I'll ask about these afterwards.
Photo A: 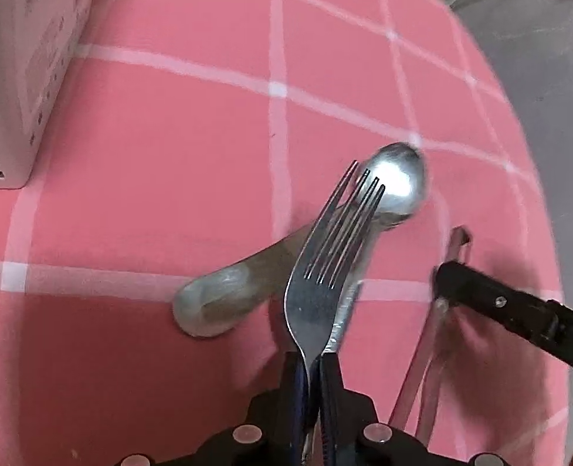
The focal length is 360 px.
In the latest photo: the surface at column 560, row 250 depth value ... 54.2 cm
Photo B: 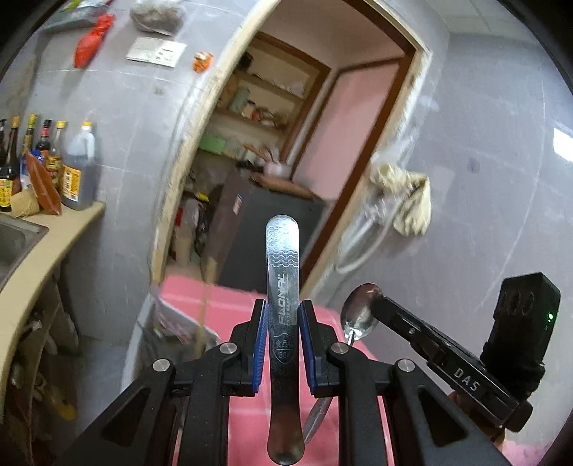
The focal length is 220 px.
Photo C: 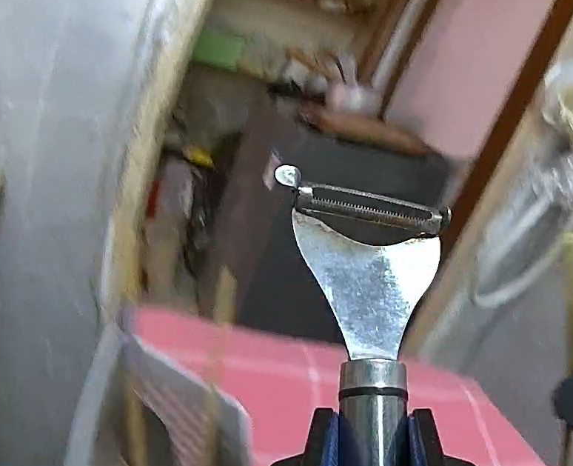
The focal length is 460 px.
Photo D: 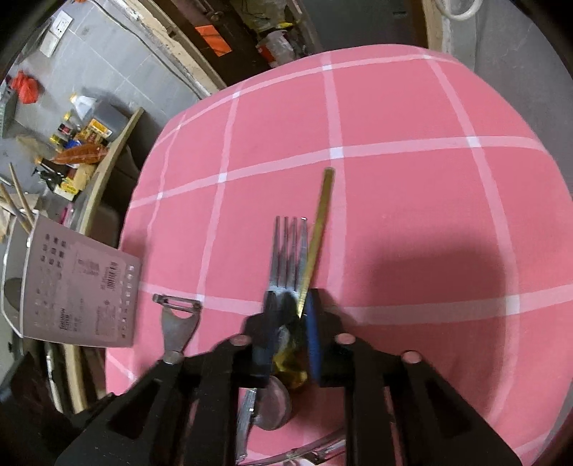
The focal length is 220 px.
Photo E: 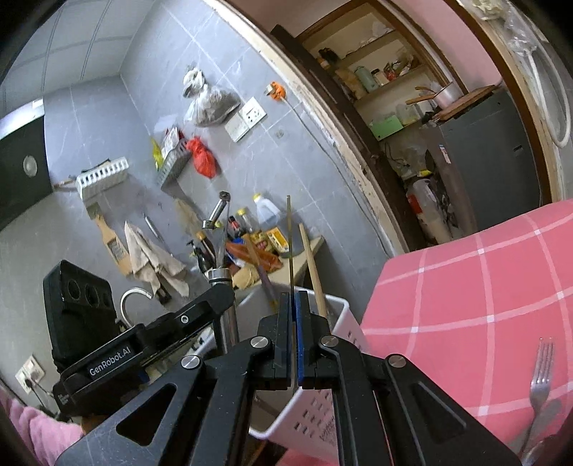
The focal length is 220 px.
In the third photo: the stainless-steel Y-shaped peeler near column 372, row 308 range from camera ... 12.9 cm
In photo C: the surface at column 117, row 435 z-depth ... 17.9 cm
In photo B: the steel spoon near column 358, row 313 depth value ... 16.2 cm
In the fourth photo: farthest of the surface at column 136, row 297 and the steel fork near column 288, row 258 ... the surface at column 136, row 297
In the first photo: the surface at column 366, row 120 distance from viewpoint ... 19.8 cm
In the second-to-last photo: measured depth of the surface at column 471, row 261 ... 7.9 cm
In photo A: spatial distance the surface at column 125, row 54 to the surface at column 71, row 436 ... 15.1 cm
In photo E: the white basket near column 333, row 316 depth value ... 15.9 cm
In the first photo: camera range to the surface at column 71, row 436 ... 8.1 cm
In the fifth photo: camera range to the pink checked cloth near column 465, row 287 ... 20.9 cm
